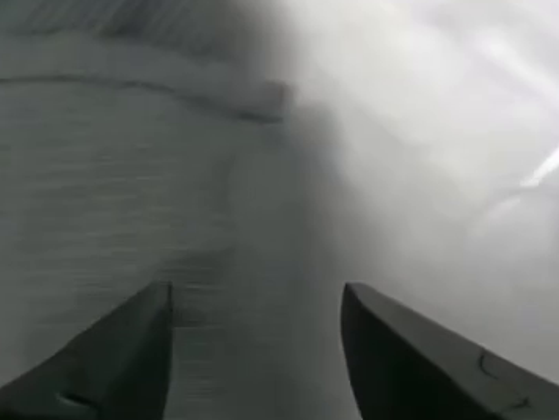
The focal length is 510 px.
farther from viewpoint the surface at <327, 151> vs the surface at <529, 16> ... The surface at <327, 151>
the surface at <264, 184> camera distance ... 16.1 centimetres
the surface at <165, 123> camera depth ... 16.3 centimetres
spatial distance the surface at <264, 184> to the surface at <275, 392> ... 6.3 centimetres
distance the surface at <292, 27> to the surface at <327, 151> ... 4.2 centimetres
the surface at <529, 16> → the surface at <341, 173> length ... 6.0 centimetres
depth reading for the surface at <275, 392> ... 15.3 centimetres
